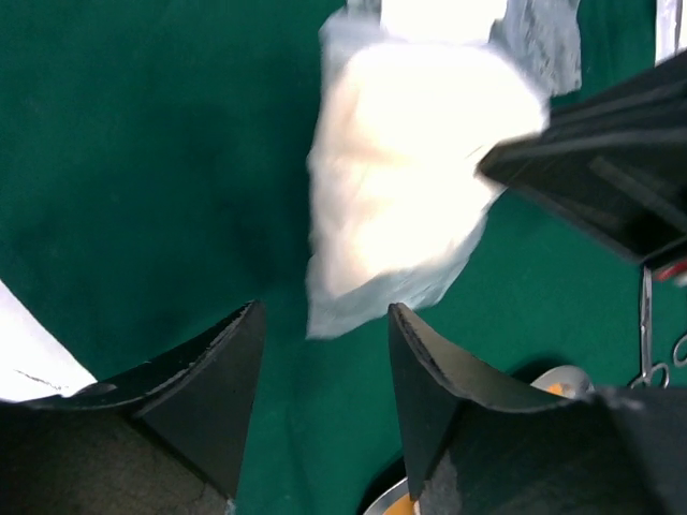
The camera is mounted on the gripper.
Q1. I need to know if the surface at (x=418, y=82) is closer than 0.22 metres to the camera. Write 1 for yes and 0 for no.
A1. 1

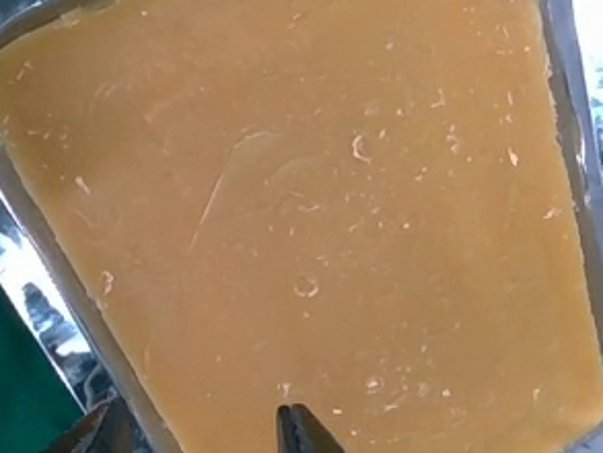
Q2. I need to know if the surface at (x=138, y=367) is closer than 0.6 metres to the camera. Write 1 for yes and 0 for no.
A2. 1

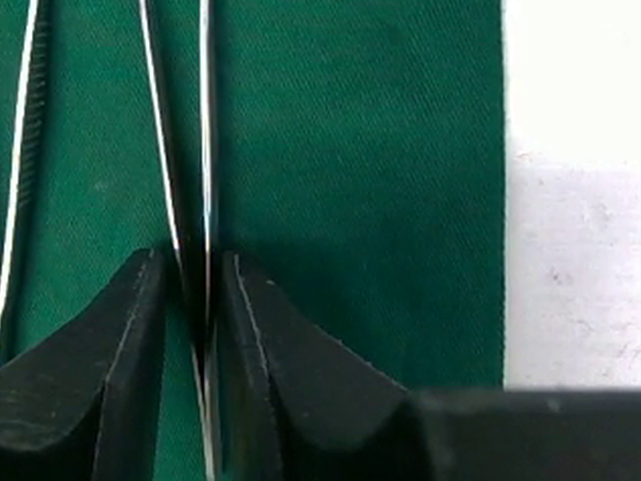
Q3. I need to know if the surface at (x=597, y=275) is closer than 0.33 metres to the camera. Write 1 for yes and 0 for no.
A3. 1

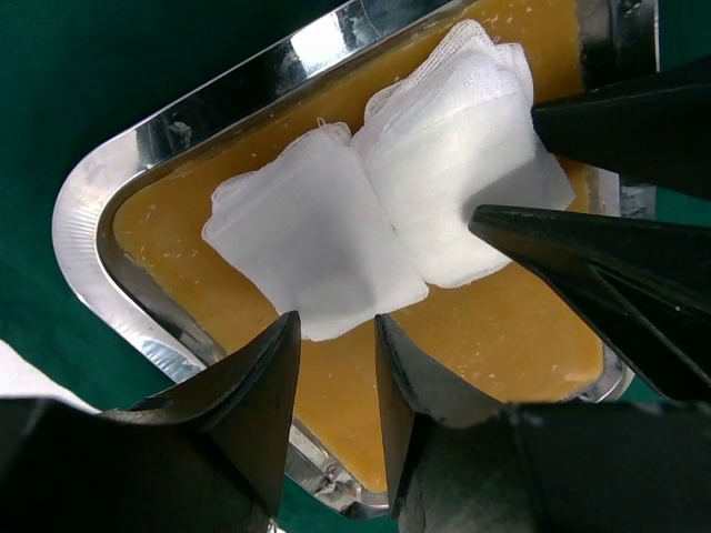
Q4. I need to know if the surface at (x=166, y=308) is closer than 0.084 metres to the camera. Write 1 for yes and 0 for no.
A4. 0

